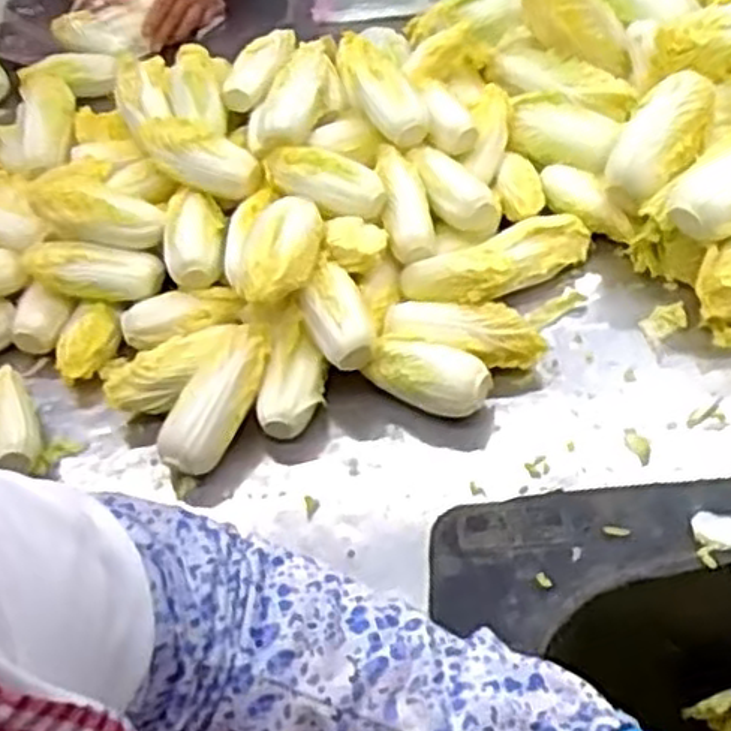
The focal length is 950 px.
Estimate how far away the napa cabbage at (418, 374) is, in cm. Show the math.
Edges: (374, 352), (487, 399)
True size ≈ 9.5 cm
Size in the image = √((487 - 374)² + (399 - 352)²) = 122 px
Depth = focal length × true size / size in the image = 950 × 9.5 / 122 = 74.0 cm
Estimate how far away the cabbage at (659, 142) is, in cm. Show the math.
Edges: (705, 77), (616, 202)
True size ≈ 13.4 cm
Size in the image = √((705 - 616)² + (202 - 77)²) = 153 px
Depth = focal length × true size / size in the image = 950 × 13.4 / 153 = 83.2 cm
